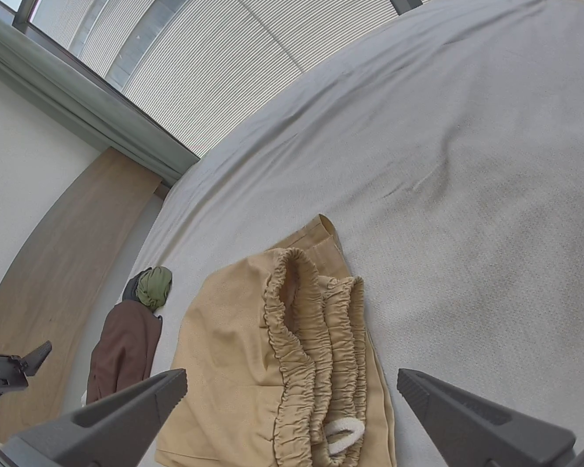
> At what distance from the camera does pixel (437, 336) appear? In inches, please. Number only.
4.8
> the depth at pixel (150, 203)? In inches, please. Number only.
48.3
> How far is pixel (178, 122) from pixel (427, 69)? In inches, please. Number only.
50.1
> Farther one, pixel (427, 69) or pixel (178, 122)?
pixel (178, 122)
> Pixel (337, 378) or pixel (359, 444), farther from camera?
pixel (337, 378)
> How far off is pixel (287, 123) from whoever took this picture? In inches, please. Number only.
21.4
> Find the distance between pixel (287, 123) and pixel (437, 336). In inches, please. Number only.
21.7
